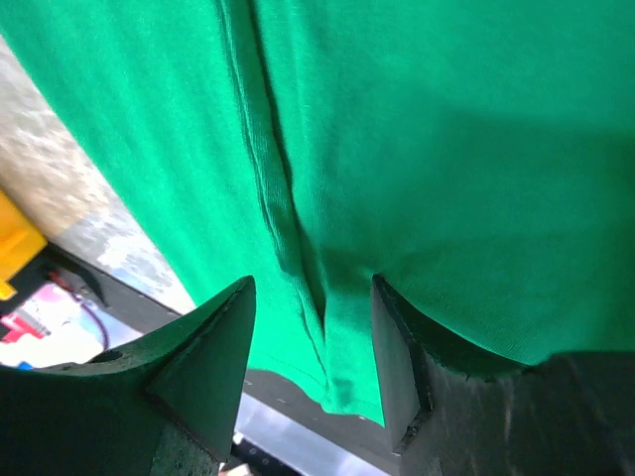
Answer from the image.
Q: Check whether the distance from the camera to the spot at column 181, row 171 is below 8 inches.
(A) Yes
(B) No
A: A
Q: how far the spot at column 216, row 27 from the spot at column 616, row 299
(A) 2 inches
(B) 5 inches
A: B
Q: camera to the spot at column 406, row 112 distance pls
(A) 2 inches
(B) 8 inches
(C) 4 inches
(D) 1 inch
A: C
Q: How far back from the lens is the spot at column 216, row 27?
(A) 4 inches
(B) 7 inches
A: A
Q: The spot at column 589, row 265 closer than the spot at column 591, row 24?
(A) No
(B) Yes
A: A
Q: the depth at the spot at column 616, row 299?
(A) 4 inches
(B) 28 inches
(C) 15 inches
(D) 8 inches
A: A
